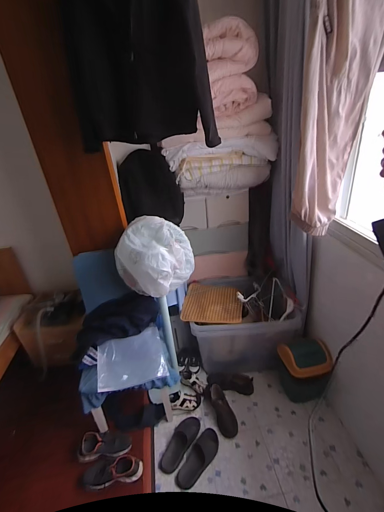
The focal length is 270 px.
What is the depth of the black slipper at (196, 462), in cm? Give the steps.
Edge pixels: (215, 431), (178, 487)
Real span parallel to the image plane ~ 35.4 cm
Span in the image = sqrt((215 - 178)**2 + (487 - 431)**2) = 67 px
Depth = focal length * real span / span in the image = 270 * 35.4 / 67 = 142.7 cm
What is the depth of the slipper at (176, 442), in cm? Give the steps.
Edge pixels: (195, 417), (162, 472)
Real span parallel to the image plane ~ 35.6 cm
Span in the image = sqrt((195 - 162)**2 + (472 - 417)**2) = 64 px
Depth = focal length * real span / span in the image = 270 * 35.6 / 64 = 150.2 cm
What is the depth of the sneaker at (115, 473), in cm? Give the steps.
Edge pixels: (80, 478), (143, 465)
Real span parallel to the image plane ~ 32.6 cm
Span in the image = sqrt((143 - 80)**2 + (478 - 465)**2) = 64 px
Depth = focal length * real span / span in the image = 270 * 32.6 / 64 = 137.5 cm
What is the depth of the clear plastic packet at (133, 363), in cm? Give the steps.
Edge pixels: (97, 371), (164, 349)
Real span parallel to the image plane ~ 37.1 cm
Span in the image = sqrt((164 - 97)**2 + (371 - 349)**2) = 71 px
Depth = focal length * real span / span in the image = 270 * 37.1 / 71 = 141.1 cm
